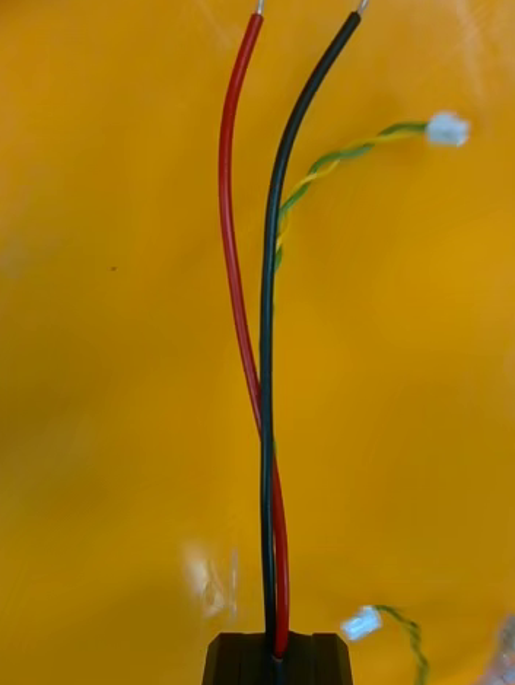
Query: The point at (471, 668) vs the point at (161, 459): is the first one nearer the camera? Write 1 for yes and 0 for no.
Result: 0
Query: What distance separates the point at (13, 51) from the camera? Reply in plain English.
Result: Maybe 105 mm.
Query: distance from camera to the point at (209, 573)? Reply in plain English.
Result: That's 144 mm.
Query: Not the pixel distance, the real one: how far is the point at (471, 668) from the point at (153, 292)? Reply in plain English.
Result: The distance is about 139 mm.
Query: I'm trying to tell which is farther from the camera, the point at (153, 292) or the point at (47, 599). Reply in plain English.
Result: I'd go with the point at (47, 599).
Query: The point at (439, 283): less than 55 mm from camera? Write 1 for yes and 0 for no.
Result: 0
